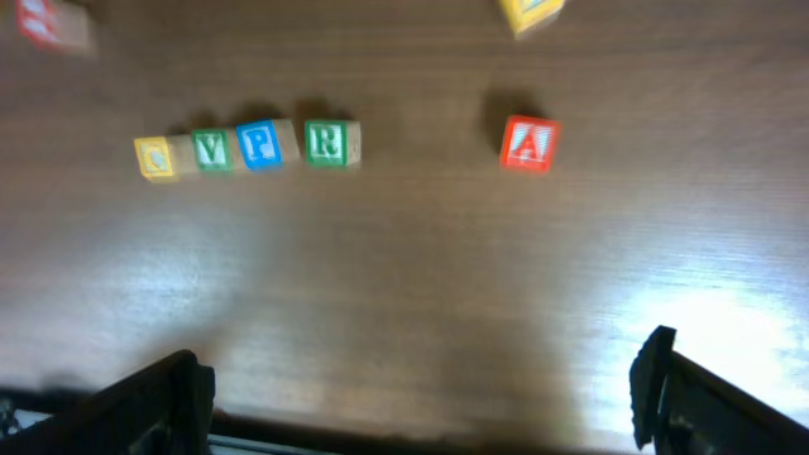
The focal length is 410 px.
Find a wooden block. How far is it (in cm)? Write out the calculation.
Pixel: (268, 143)
Edge pixels: (241, 151), (295, 139)
Apparent size = √((295 - 241)² + (151 - 139)²) = 55 px
Actual size ≈ 4.0 cm
Distance from the camera = focal length · actual size / apparent size = 410 · 4.0 / 55 = 29.8 cm
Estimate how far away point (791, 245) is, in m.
0.267
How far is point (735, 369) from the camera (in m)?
0.296
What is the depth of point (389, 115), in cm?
30.3
